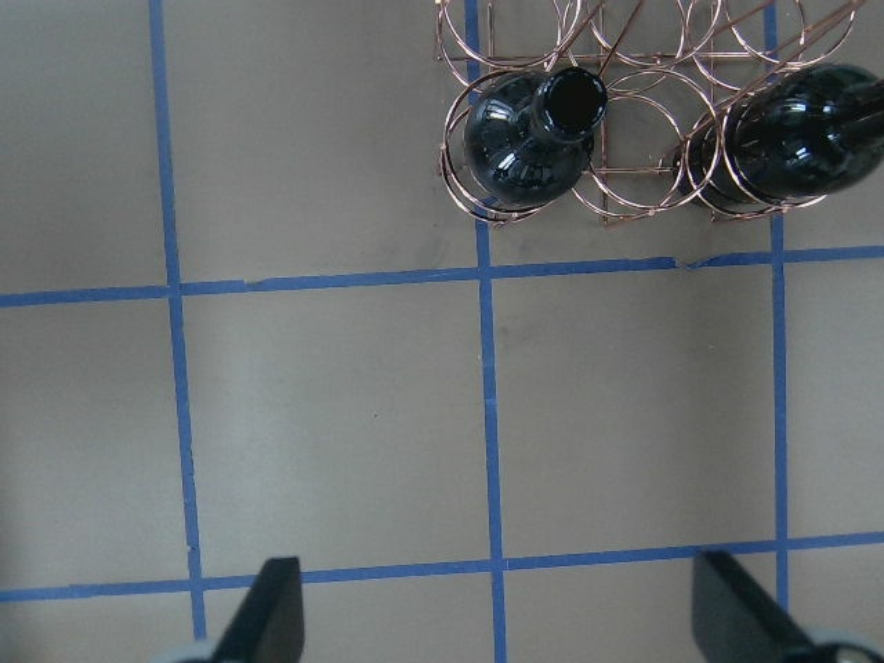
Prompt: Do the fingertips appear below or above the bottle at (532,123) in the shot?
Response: below

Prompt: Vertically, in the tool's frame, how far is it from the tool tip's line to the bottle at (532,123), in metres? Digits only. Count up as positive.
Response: 0.134

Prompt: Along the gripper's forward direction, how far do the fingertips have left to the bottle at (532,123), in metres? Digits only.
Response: 0.136

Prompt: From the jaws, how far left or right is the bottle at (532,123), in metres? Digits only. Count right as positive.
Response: 0.026

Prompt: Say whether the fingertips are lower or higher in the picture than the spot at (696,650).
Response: higher

